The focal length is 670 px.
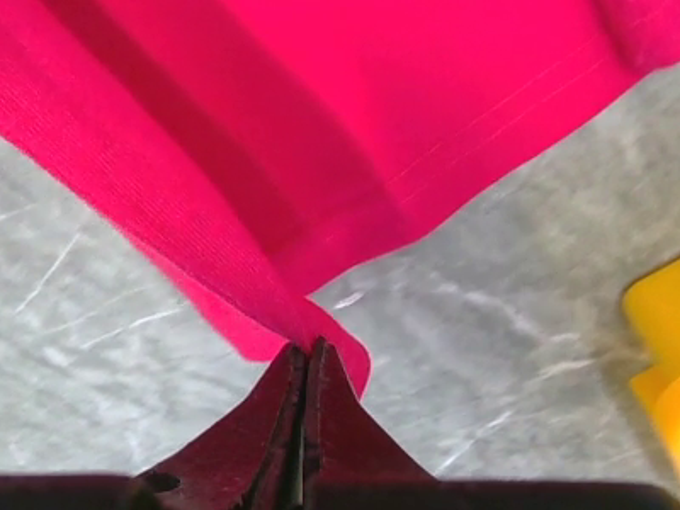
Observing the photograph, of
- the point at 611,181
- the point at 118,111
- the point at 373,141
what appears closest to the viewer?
the point at 118,111

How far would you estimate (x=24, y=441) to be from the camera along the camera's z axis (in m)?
0.231

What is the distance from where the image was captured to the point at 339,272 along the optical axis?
20.1 centimetres

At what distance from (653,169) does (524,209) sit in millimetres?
41

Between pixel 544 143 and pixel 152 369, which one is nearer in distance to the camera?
pixel 544 143

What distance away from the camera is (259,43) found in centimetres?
16.2

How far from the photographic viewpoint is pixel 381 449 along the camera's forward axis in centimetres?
8.7

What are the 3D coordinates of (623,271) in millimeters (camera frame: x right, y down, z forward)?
(96, 6, 226)

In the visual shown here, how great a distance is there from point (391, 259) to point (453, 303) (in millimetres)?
30

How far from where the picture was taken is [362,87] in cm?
17.3

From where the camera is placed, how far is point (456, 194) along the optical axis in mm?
194

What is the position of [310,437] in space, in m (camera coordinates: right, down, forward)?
(-0.004, 0.025, 0.091)

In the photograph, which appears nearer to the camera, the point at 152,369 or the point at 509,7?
the point at 509,7

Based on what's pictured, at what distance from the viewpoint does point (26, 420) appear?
22.6cm

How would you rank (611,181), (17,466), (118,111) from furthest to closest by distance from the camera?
(17,466) → (611,181) → (118,111)

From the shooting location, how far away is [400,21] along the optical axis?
165mm

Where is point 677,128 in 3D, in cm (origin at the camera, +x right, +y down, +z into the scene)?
(9.9, -3.7, 19.7)

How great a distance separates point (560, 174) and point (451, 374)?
3.31 inches

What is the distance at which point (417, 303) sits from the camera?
0.221 m

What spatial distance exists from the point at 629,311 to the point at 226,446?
0.179 meters

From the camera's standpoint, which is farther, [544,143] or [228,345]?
[228,345]

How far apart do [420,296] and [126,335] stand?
0.095 meters
